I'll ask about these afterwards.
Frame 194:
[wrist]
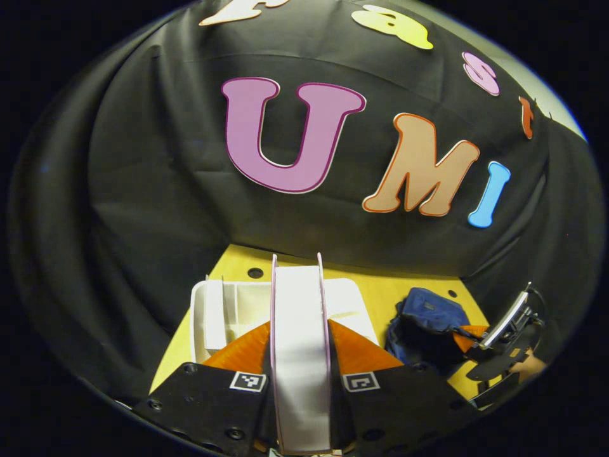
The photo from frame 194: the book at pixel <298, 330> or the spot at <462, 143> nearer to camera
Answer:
the book at pixel <298, 330>
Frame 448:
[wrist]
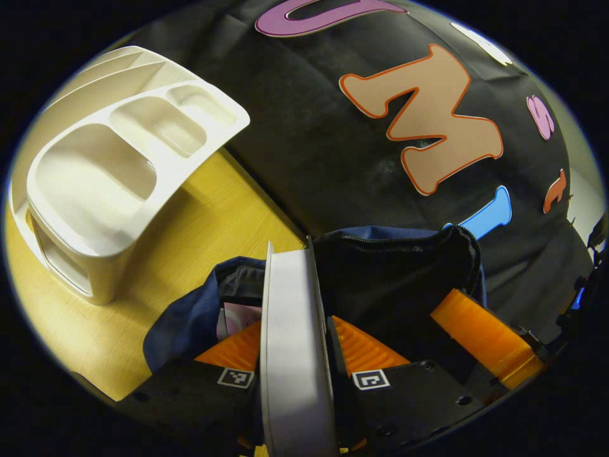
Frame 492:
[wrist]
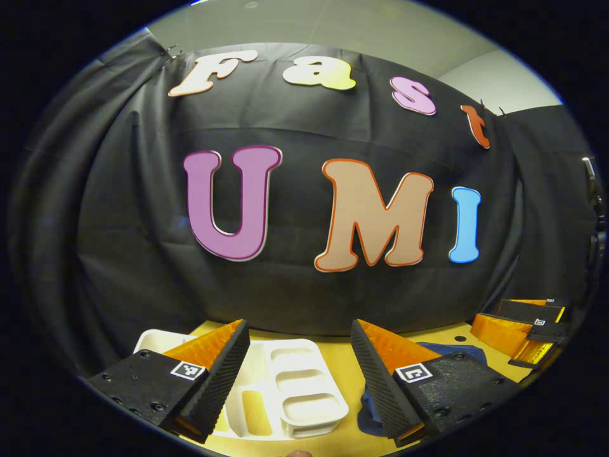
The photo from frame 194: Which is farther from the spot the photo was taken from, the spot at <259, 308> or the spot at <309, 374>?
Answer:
the spot at <259, 308>
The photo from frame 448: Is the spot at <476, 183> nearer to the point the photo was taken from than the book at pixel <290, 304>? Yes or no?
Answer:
no
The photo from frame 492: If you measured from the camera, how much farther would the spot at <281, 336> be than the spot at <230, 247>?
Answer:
9.1 cm
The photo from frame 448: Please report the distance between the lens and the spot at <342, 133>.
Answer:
33.5 cm
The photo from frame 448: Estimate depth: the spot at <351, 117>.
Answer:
31.1 cm
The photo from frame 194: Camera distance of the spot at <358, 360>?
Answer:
8.1 cm
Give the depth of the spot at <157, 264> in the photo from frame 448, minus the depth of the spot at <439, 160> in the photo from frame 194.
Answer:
-13.6 cm
